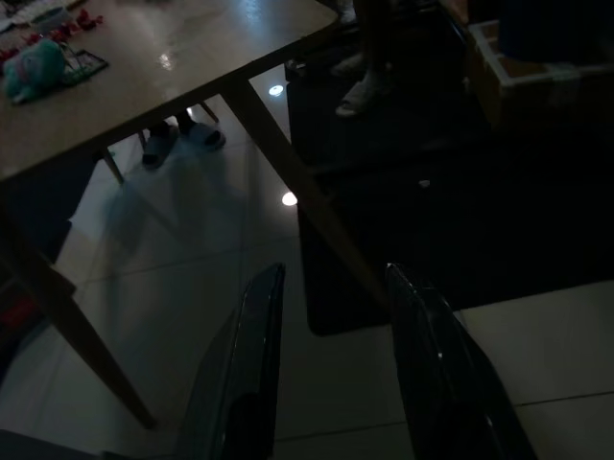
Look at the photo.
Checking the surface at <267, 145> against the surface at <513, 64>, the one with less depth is the surface at <267, 145>.
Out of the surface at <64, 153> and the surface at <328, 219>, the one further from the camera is the surface at <328, 219>.
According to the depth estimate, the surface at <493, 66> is 973mm from the camera.
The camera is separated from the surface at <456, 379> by 69mm.
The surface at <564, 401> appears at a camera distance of 789mm.
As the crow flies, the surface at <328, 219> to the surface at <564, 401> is 609mm.
